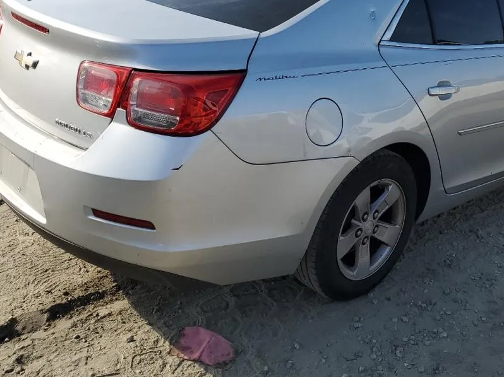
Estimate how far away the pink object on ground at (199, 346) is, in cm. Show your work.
Opposite edges: (176, 340), (234, 355)
Physical span: about 26.0 cm
Span in the image = sqrt((234 - 176)^2 + (355 - 340)^2) = 60 px
Focal length: about 660 px
Depth = focal length * physical span / span in the image = 660 * 26.0 / 60 = 286.0 cm
